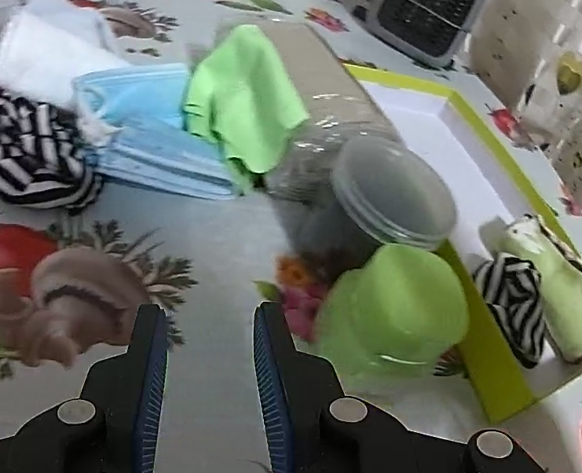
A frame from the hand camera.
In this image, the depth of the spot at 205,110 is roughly 260 mm.
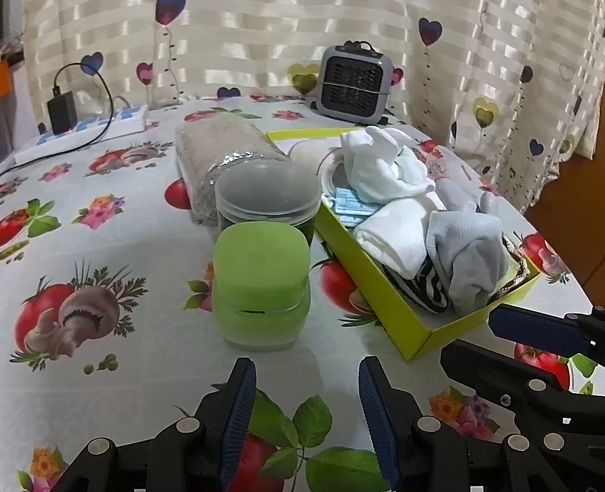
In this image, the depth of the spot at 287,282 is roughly 139 mm.
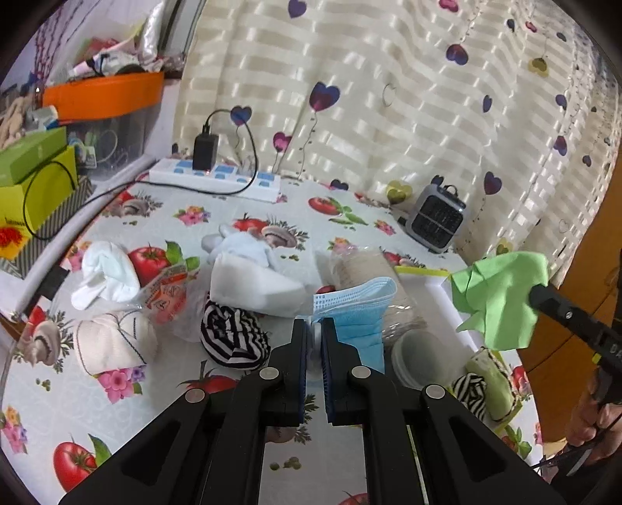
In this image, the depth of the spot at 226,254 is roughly 212 mm.
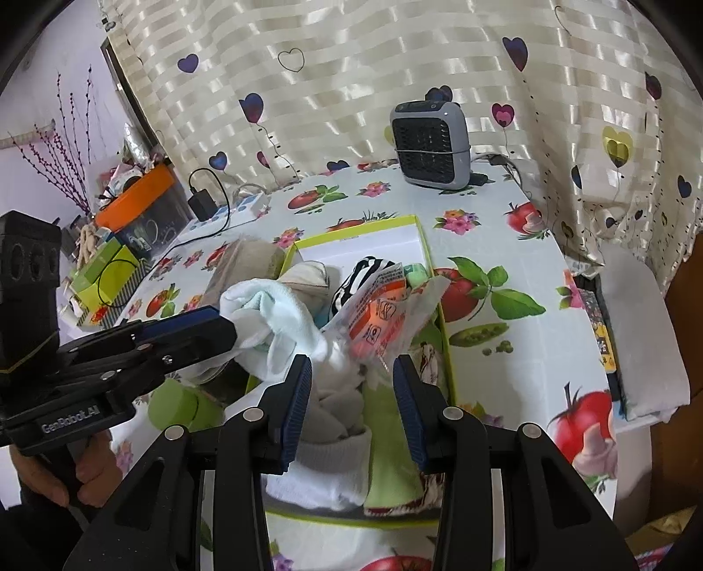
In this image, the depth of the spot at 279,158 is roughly 532 mm.
